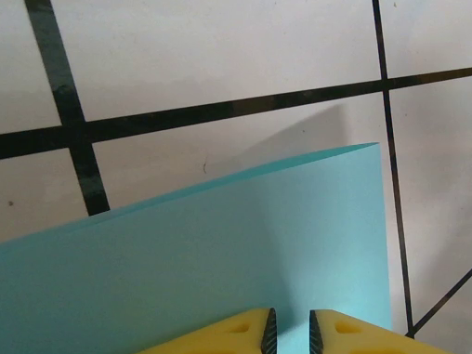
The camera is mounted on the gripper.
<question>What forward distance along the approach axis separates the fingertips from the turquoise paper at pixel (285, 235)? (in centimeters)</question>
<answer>Roughly 1.1 cm ahead of the tips.</answer>
